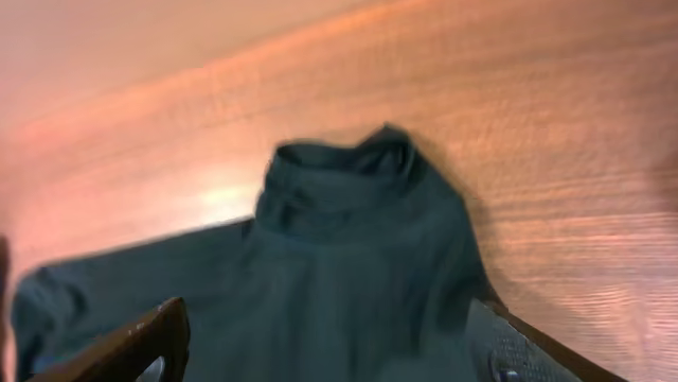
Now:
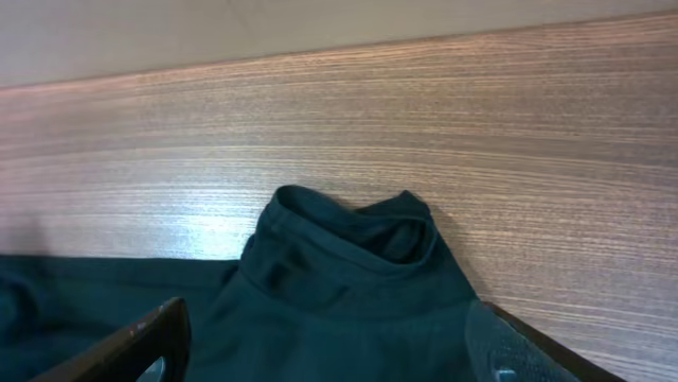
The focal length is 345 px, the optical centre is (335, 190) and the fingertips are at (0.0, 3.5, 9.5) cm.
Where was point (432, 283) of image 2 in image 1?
[419, 194]
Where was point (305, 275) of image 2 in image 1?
[312, 212]
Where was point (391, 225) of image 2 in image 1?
[377, 153]
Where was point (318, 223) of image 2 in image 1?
[315, 167]
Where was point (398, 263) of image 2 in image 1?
[388, 183]
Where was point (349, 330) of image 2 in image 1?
[356, 249]
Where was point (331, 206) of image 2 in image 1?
[324, 150]
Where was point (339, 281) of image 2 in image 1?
[341, 210]
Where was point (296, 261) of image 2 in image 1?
[302, 202]
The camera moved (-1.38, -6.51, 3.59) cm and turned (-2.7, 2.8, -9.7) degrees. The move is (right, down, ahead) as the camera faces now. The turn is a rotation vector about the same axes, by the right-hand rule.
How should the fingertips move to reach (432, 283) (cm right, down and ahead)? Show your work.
In image 1: (419, 194)
Lens distortion: small
Corrected for the turn = (419, 194) rotated by (2.7, -2.8, 9.7) degrees = (401, 190)
Disparity in y = 190 − 283 = -93 px
Pixels from centre = 190 − 190 = 0 px
Depth = (focal length × move down − pixels from centre × move ahead) / disparity = (345 × (-6.51) − 0 × 3.59) / (-93) = (-2245.95 − 0) / (-93) = -2245.95 / (-93) = 24.1 cm
Right of the camera = (x − centre x) × depth / focal length = (432 − 335) × 24.1 / 345 = 6.8 cm
Down from the camera = (y − centre y) × depth / focal length = (283 − 190) × 24.1 / 345 = 6.5 cm
Offset = (right, down, depth) − fingertips = (6.8, 6.5, 24.1) − (0.0, 3.5, 9.5) = (6.8, 3.0, 14.6) cm
Would the fingertips close on that exact spot? no
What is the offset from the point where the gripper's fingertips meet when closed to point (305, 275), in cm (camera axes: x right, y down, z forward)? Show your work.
In image 1: (312, 212)
Lens distortion: small
Corrected for the turn = (312, 212) rotated by (2.7, -2.8, 9.7) degrees = (293, 190)
Disparity in y = 190 − 275 = -85 px
Pixels from centre = 190 − 190 = 0 px
Depth = (focal length × move down − pixels from centre × move ahead) / disparity = (345 × (-6.51) − 0 × 3.59) / (-85) = (-2245.95 − 0) / (-85) = -2245.95 / (-85) = 26.4 cm
Right of the camera = (x − centre x) × depth / focal length = (305 − 335) × 26.4 / 345 = -2.3 cm
Down from the camera = (y − centre y) × depth / focal length = (275 − 190) × 26.4 / 345 = 6.5 cm
Offset = (right, down, depth) − fingertips = (-2.3, 6.5, 26.4) − (0.0, 3.5, 9.5) = (-2.3, 3.0, 16.9) cm
Would the fingertips close on that exact spot? no
